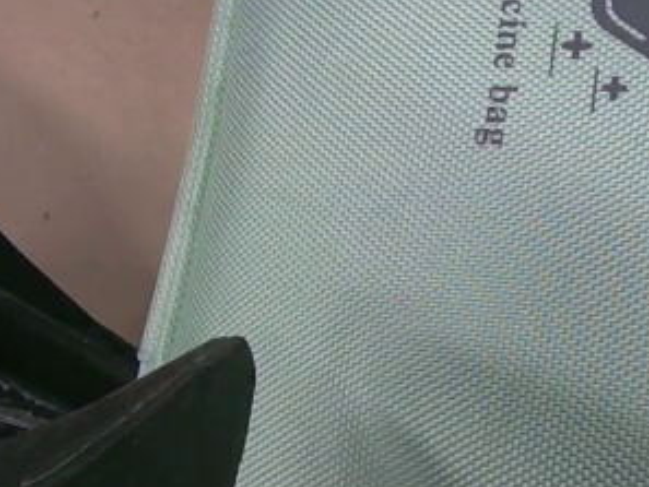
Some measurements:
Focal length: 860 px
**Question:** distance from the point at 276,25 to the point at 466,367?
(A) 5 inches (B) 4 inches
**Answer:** B

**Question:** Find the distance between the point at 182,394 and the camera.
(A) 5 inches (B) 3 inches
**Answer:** A

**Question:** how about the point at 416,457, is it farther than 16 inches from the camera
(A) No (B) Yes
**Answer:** A

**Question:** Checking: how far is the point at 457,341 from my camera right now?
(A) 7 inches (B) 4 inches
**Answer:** A

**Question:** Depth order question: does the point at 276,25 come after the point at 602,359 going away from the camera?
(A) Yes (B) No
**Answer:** A

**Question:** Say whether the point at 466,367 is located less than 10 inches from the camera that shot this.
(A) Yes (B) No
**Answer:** A

